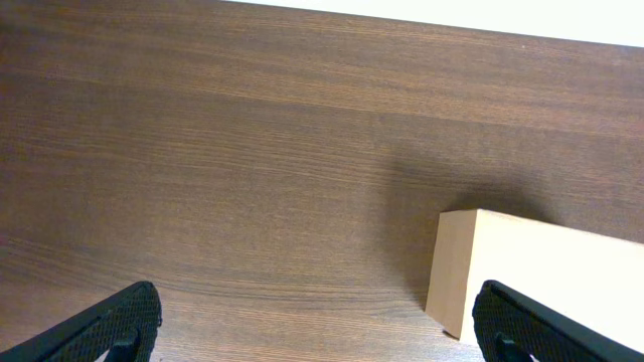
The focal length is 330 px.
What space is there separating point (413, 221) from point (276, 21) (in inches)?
13.69

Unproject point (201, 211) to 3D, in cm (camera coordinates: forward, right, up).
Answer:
(43.0, -16.0, -3.9)

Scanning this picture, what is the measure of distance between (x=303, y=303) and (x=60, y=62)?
0.47 meters

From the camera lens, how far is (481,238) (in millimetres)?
340

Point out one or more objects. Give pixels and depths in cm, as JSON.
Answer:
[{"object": "box", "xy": [544, 277], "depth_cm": 33.8}]

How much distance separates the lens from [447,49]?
484 millimetres

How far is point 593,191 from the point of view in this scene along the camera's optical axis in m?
0.46

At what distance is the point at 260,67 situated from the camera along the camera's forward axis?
0.47 m

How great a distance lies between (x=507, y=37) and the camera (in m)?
0.49

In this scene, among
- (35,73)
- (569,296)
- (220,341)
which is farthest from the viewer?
(35,73)

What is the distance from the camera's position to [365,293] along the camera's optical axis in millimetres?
425

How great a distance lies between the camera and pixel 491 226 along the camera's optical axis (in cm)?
34.3

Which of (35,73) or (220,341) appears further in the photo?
(35,73)

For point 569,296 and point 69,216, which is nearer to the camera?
point 569,296

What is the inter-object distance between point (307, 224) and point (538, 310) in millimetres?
370

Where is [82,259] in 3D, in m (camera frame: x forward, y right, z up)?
(0.414, -0.308, -0.100)

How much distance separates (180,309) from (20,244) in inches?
8.71

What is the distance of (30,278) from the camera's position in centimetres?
40.8
